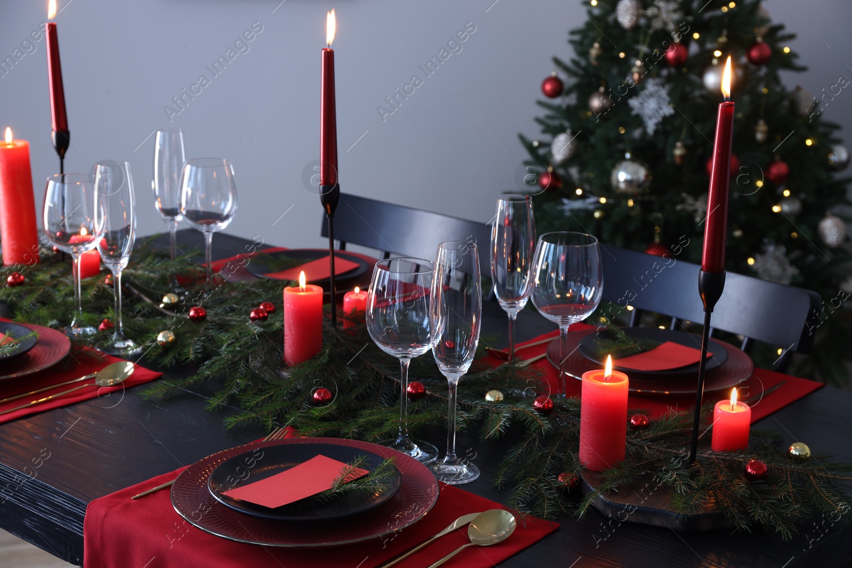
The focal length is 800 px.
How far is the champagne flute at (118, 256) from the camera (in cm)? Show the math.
Edges: (115, 162), (119, 355)
Physical size: about 29.0 cm
Size in the image = sqrt((119 - 115)^2 + (355 - 162)^2) = 193 px
Distance = focal length * physical size / size in the image = 800 * 29.0 / 193 = 120.2 cm
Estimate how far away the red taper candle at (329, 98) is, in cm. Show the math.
Edges: (329, 10), (328, 185)
Physical size: about 22.5 cm
Size in the image = sqrt((329 - 328)^2 + (185 - 10)^2) = 175 px
Distance = focal length * physical size / size in the image = 800 * 22.5 / 175 = 102.9 cm
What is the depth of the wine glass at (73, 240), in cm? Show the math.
Edges: (66, 174), (75, 335)
Physical size: about 24.2 cm
Size in the image = sqrt((75 - 66)^2 + (335 - 174)^2) = 161 px
Distance = focal length * physical size / size in the image = 800 * 24.2 / 161 = 120.2 cm
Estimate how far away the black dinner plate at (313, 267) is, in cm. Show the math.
Edges: (246, 266), (368, 265)
Physical size: about 24.0 cm
Size in the image = sqrt((368 - 246)^2 + (266 - 265)^2) = 122 px
Distance = focal length * physical size / size in the image = 800 * 24.0 / 122 = 157.4 cm
